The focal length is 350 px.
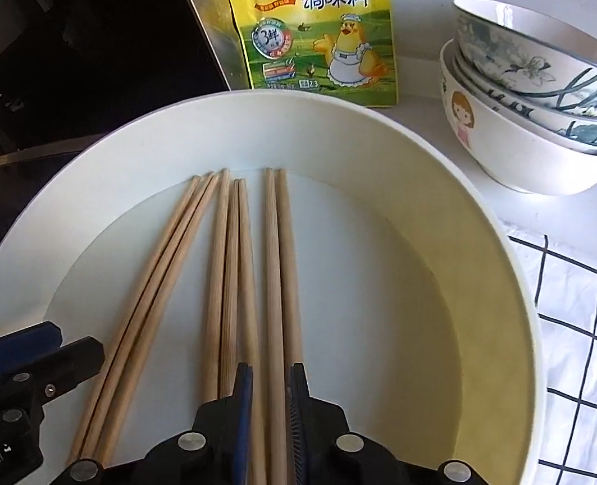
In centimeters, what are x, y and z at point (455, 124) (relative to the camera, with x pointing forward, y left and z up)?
(19.3, -9.8, 7.7)

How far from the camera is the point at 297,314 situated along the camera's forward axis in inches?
6.43

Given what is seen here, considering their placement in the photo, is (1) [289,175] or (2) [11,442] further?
(1) [289,175]

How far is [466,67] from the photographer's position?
0.163m

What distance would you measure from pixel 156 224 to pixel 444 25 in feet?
0.869

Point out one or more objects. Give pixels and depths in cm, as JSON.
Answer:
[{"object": "wide white plate", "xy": [464, 229], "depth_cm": 12.7}]

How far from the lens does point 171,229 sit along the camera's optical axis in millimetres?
202

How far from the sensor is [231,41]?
0.819 ft

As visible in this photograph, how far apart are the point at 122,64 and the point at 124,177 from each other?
120 mm

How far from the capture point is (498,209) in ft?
0.685

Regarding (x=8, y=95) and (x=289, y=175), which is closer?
(x=289, y=175)

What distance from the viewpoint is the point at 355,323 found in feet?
0.517

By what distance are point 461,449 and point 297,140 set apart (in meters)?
0.173

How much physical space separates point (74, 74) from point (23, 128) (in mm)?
188

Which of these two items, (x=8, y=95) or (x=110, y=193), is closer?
(x=110, y=193)

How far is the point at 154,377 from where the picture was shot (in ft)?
0.520

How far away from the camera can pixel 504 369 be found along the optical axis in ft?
0.330

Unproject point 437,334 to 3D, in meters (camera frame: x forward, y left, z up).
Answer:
(0.149, -0.066, -0.041)
